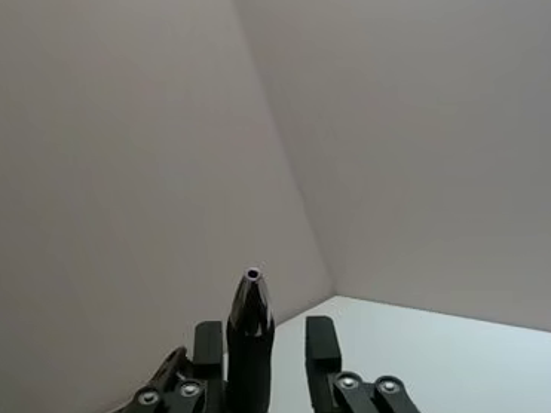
Which is nearest the camera out of the point at (208, 23) and the point at (452, 23)? Tell me briefly. -> The point at (452, 23), it seems.
Tell me the distance from the viewpoint to the point at (100, 113). Tell me briefly. -> Somewhere near 780 millimeters.
what is distance of the point at (449, 89) to the camera
Tell me briefly. -> Roughly 645 millimeters from the viewpoint.
From where this photo was taken, how far away is the point at (410, 199)? Tell me briefly. -> Looks like 763 millimeters.
Along the viewing direction, how far away is the point at (529, 236)? Tell me briefly. -> Depth: 643 millimeters.
